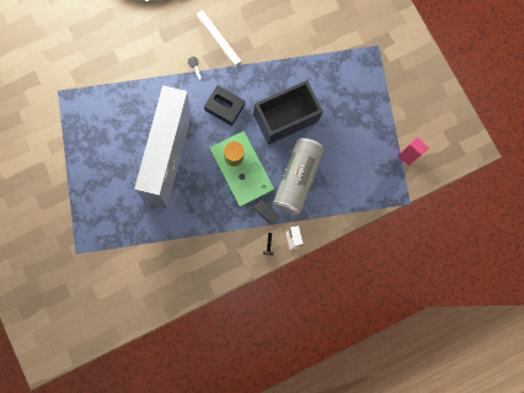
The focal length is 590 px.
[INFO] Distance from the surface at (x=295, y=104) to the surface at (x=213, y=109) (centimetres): 16.0
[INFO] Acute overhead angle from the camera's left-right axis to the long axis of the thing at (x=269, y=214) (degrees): 43
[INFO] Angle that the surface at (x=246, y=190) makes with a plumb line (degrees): 90
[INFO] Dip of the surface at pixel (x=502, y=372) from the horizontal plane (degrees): 90
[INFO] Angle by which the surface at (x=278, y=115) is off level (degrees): 1
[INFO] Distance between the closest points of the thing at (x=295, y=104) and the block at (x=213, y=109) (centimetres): 2.3
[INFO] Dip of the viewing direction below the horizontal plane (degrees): 78
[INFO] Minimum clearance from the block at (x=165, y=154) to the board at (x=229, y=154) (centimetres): 5.0
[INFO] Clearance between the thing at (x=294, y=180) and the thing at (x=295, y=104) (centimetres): 2.1
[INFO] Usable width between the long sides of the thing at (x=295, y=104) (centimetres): 5.5
